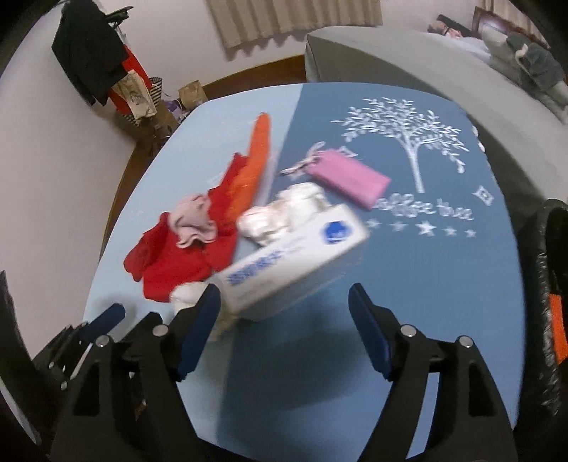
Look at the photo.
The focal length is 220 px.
* **point <241, 178> to point <417, 262> dist (meters):** 0.169
* **point <427, 227> observed depth (meters):** 0.181
* **point <398, 113>/point <249, 392> closer to camera:** point <249, 392>
* **point <241, 178> camera range (meters):** 0.171
* **point <451, 145> camera distance (meters):** 0.226
